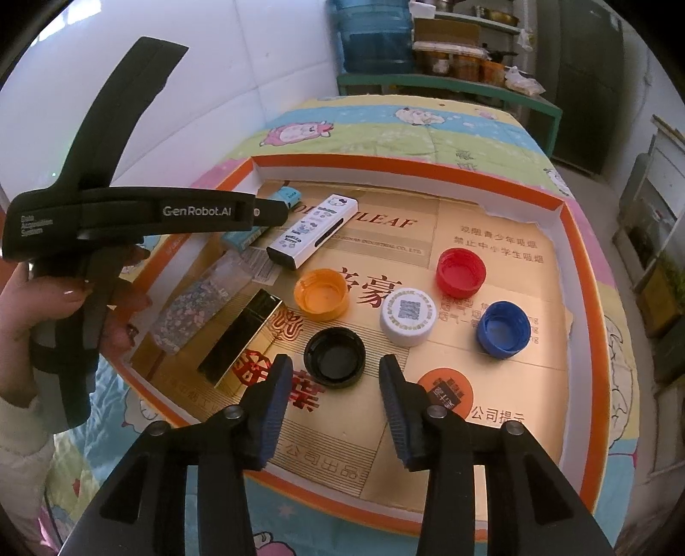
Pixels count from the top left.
For this image, determine the depth of the spot at 428,142.
281 mm

Find how much deeper the spot at 220,293 is than the spot at 503,405 in this image.
49 mm

What's the depth to the spot at 227,92?
313 mm

Now find how far the spot at 534,181 is from the spot at 428,142.
141 mm

So how far away from us is the spot at 155,365 in this picture?
143 mm

Distance of the spot at 534,181 from camera < 440 mm? Yes or no?
yes

I'd like to know the distance between the spot at 503,405 and the spot at 155,365.
211 mm

